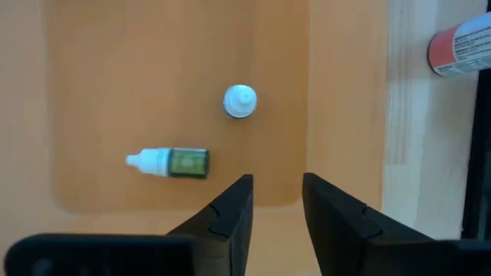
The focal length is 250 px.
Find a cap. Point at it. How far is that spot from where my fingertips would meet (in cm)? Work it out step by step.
Where the fingertips would meet: at (270, 184), depth ≈ 11.0 cm
Cap: at (241, 98), depth ≈ 12.6 cm
Ahead = object depth - fingertip depth = 12.6 - 11.0 = 1.6 cm
Right of the fingertips ≈ -1.3 cm
Down from the fingertips ≈ -4.1 cm
Distance = sqrt(ahead^2 + right^2 + down^2) = sqrt(1.6^2 + (-1.3)^2 + (-4.1)^2) = 4.6 cm
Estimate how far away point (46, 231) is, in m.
0.15
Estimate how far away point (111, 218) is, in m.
0.15
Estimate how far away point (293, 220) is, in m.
0.18
